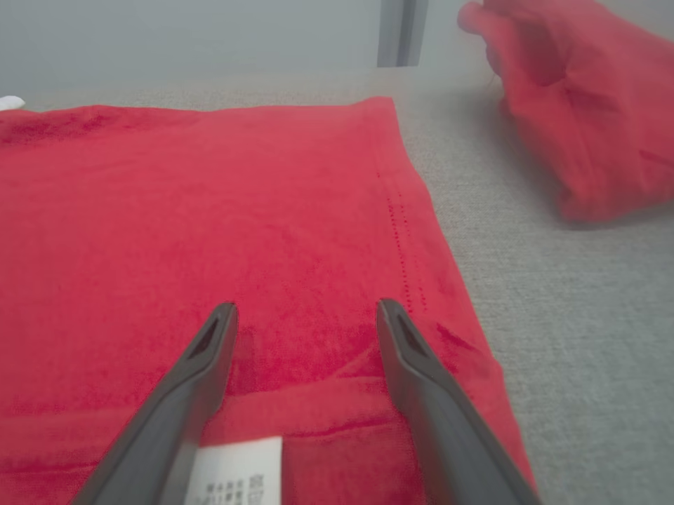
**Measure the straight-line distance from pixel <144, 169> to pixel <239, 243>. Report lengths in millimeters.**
77 mm.

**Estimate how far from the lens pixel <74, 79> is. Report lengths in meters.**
0.531 m.

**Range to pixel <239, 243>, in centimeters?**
13.4 cm.

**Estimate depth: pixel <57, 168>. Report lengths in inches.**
6.6 in.

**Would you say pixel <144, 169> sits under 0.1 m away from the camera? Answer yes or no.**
No.

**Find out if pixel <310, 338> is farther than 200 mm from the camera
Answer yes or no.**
No.

